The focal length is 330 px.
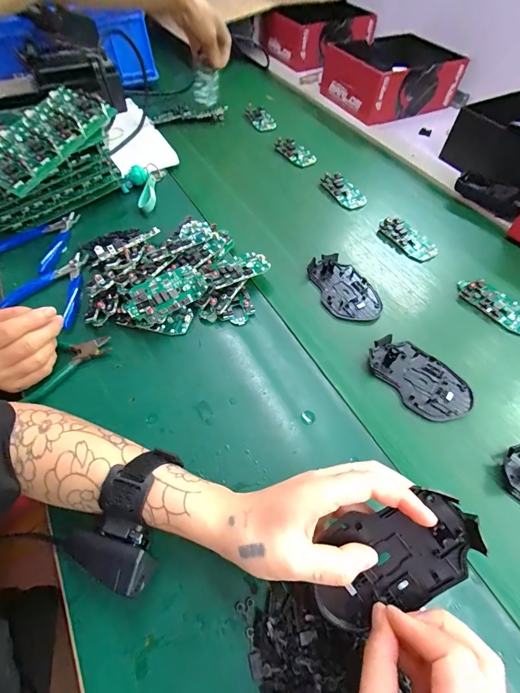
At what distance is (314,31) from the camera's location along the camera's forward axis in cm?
79.9

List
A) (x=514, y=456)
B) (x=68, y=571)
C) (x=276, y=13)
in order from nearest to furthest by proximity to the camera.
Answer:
(x=68, y=571) → (x=514, y=456) → (x=276, y=13)

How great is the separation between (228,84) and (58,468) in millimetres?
766

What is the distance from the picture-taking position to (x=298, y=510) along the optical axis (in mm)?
218

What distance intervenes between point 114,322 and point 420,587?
0.391 metres

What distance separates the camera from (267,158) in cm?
65.4

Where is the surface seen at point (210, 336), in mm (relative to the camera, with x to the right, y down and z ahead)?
(-60, -12, 400)

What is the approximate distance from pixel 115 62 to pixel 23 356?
670 millimetres

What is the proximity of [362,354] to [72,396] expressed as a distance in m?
0.331

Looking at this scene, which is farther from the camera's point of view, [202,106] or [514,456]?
[202,106]

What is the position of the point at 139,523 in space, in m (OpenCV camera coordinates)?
(-0.094, 0.138, 0.257)

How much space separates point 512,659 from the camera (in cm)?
24.2

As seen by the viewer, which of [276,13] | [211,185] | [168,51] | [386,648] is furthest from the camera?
[276,13]

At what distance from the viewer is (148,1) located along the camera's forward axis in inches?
22.78

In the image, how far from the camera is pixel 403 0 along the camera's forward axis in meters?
0.958

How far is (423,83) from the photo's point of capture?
2.241 ft

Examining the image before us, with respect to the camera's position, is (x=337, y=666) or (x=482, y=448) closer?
(x=337, y=666)

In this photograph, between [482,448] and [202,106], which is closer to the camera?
[482,448]

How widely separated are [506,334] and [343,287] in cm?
20.8

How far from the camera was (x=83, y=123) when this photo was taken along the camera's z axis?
0.471 m

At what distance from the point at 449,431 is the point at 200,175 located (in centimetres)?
61.3

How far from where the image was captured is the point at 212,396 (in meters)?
0.363

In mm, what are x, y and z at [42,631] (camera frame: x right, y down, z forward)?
(-249, 327, 379)
